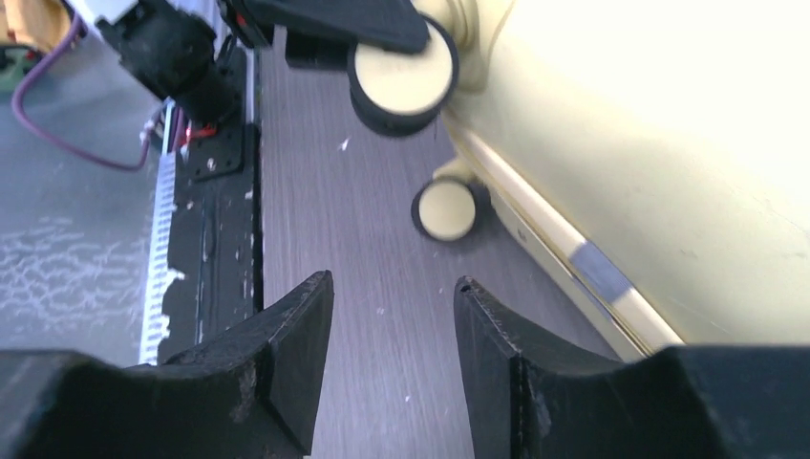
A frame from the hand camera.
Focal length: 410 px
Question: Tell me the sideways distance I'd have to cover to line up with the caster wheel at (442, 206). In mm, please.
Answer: right: 39 mm

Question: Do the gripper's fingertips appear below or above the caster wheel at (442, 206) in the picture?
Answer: below

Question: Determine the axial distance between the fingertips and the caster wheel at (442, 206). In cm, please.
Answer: roughly 16.0 cm

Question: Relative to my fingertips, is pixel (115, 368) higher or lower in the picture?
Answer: lower

